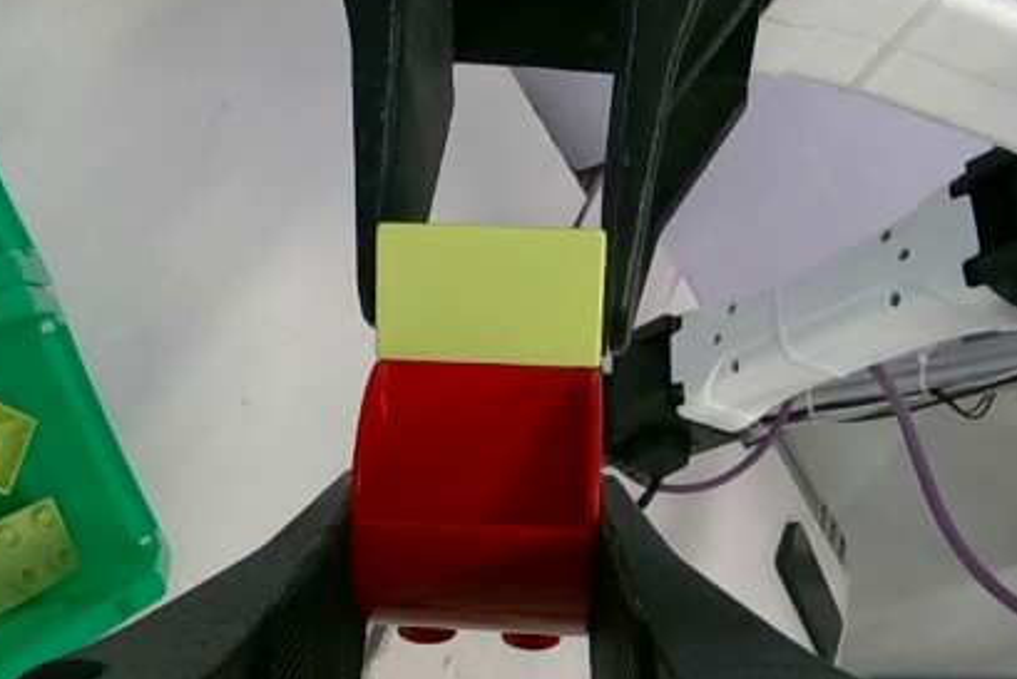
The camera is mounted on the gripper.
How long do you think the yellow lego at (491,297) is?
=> I'd put the yellow lego at (491,297) at 3.0 centimetres.
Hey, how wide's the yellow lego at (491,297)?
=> Around 1.8 centimetres across.
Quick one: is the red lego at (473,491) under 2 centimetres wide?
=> Nope.
